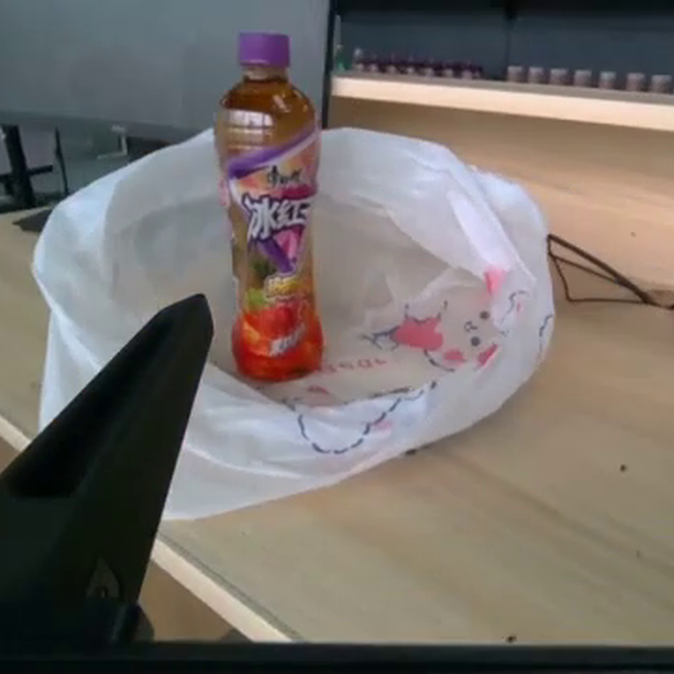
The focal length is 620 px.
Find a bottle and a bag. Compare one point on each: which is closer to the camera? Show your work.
Bottle: pixel (270, 223), depth ≈ 37.3 cm
Bag: pixel (448, 206), depth ≈ 46.4 cm
Compare the depths: 37.3 < 46.4
Closer: bottle
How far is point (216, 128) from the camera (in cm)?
36.4
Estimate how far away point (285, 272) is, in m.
0.392
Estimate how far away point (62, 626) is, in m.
0.064
